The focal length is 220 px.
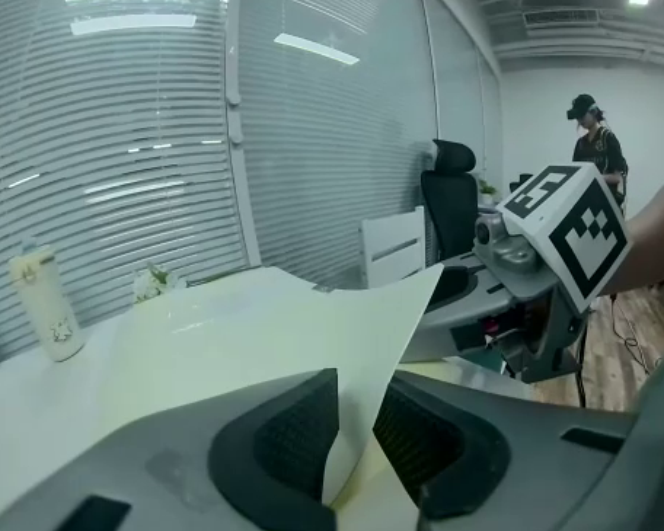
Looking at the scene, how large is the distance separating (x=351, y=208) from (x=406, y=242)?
9.39 inches

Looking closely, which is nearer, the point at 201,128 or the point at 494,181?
the point at 201,128

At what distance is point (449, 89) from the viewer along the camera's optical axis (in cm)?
104.8

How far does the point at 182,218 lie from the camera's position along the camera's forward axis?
0.458 m

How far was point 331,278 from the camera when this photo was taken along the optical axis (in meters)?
0.788

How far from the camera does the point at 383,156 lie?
2.702ft

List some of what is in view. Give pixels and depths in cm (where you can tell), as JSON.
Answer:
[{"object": "white bottle", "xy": [45, 307]}, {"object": "office chair", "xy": [449, 200], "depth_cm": 99.0}, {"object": "person", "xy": [594, 141]}]

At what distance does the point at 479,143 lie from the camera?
60.16 inches

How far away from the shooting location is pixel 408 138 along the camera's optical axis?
0.896m

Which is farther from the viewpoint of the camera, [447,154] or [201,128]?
[447,154]

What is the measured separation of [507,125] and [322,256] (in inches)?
126.73

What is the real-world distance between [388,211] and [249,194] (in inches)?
23.23

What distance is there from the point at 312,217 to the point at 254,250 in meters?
0.219

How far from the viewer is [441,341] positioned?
128 millimetres

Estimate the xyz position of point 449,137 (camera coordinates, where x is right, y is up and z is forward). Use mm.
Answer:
(716, 804, 1135)

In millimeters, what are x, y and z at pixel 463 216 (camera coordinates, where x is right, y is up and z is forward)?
(704, 268, 1042)

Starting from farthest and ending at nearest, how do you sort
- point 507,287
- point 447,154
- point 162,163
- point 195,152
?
point 447,154 > point 195,152 > point 162,163 > point 507,287

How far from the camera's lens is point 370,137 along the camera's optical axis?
759 millimetres
